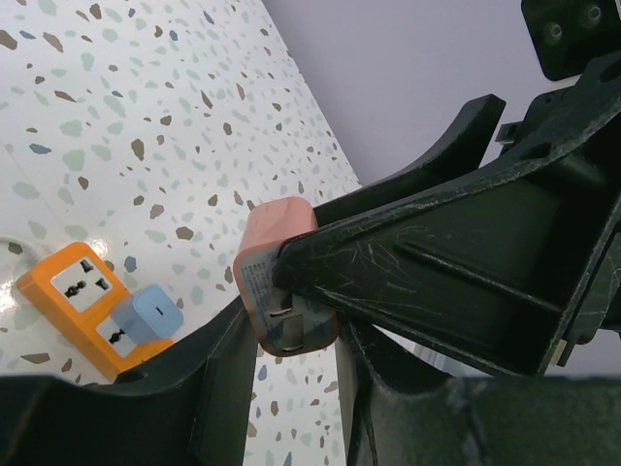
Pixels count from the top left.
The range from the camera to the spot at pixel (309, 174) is 24.7 in.
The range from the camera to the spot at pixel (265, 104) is 23.3 in.
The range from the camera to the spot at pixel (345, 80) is 27.7 in.
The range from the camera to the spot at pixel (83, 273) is 11.8 in.
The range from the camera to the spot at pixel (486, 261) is 4.5 in.
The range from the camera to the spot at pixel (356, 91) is 27.7 in.
